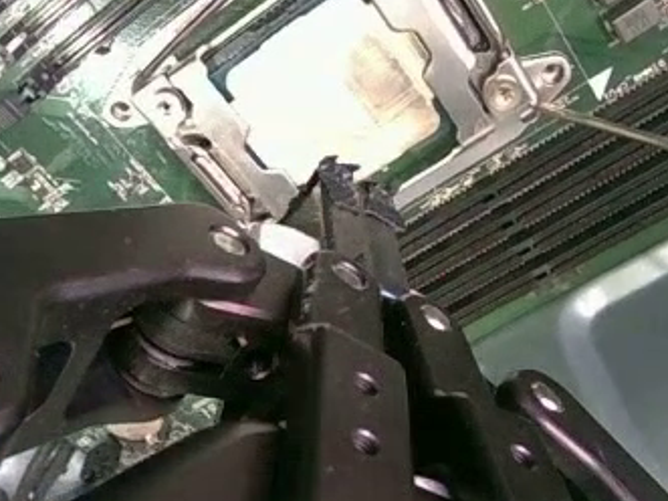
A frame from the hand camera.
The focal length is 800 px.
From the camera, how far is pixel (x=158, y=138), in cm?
roughly 20.9 centimetres
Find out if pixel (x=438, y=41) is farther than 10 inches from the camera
no
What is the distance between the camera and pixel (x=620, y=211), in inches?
roughly 8.8 inches
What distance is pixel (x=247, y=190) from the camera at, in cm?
roughly 21.1 centimetres
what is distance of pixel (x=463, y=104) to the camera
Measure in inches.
roughly 7.8 inches
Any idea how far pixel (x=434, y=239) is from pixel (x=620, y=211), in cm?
roughly 5.0 centimetres
